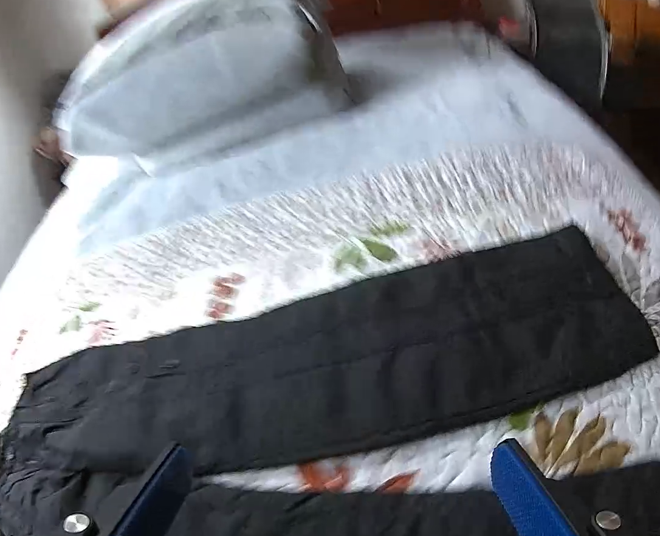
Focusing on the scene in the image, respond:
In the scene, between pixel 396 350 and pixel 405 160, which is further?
pixel 405 160

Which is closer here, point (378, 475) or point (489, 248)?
point (378, 475)

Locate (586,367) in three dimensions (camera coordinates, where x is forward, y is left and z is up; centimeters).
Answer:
(29.6, -25.6, -8.8)

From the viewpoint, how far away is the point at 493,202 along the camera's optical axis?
1.723ft

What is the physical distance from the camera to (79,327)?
0.65 meters

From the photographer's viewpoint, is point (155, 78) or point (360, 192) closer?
point (360, 192)

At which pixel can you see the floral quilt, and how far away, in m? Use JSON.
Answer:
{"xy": [464, 208], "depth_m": 0.535}

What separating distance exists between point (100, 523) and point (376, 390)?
0.32 meters

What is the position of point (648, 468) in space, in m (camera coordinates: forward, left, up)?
(0.203, -0.287, -0.163)

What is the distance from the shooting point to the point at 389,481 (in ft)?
0.97

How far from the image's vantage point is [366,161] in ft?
2.37

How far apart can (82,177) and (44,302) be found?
1.843 ft

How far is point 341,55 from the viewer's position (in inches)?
53.07

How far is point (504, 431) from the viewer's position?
11.58 inches

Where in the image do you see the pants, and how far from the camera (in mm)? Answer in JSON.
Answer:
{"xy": [372, 348], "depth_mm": 394}

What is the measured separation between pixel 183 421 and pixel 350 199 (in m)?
0.44

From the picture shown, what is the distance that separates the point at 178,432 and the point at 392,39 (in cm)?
165.0

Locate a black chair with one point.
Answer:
(567, 2)

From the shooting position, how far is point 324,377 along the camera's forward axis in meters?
0.39

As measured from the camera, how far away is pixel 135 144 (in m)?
0.90
